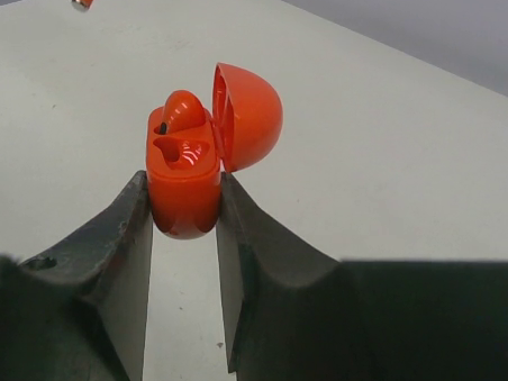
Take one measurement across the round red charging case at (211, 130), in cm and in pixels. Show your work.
Physical size ~ 4.7 cm
Edges: (152, 210), (254, 74)
Size in the image = sqrt((254 - 152)**2 + (210 - 74)**2) = 170 px
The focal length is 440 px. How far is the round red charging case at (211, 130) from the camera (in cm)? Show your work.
Depth = focal length * physical size / size in the image = 440 * 4.7 / 170 = 12.2 cm
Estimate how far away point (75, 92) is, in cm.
49.6
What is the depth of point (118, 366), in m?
0.07
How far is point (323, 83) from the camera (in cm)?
52.8
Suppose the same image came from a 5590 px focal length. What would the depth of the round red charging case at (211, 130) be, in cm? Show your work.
Depth = focal length * physical size / size in the image = 5590 * 4.7 / 170 = 154.5 cm
